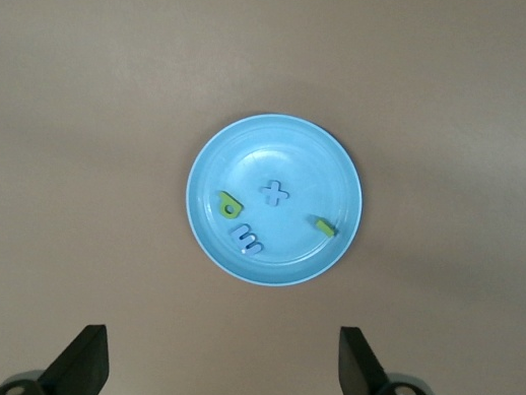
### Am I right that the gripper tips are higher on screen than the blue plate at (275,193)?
no

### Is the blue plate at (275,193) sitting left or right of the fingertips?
right

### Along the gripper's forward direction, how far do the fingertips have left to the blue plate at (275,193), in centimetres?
30.2

